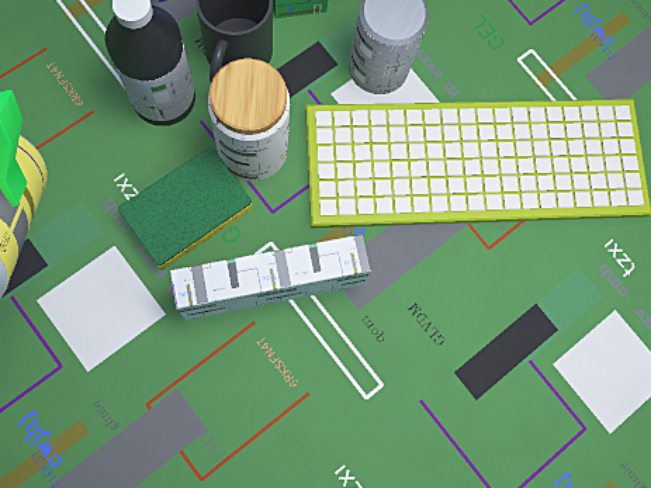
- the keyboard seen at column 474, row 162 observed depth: 31.7 inches
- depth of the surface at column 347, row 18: 33.4 inches
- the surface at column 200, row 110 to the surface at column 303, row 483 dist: 15.2 inches
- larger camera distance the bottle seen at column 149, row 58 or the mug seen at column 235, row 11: the mug
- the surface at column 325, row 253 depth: 27.7 inches
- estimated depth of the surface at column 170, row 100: 29.7 inches
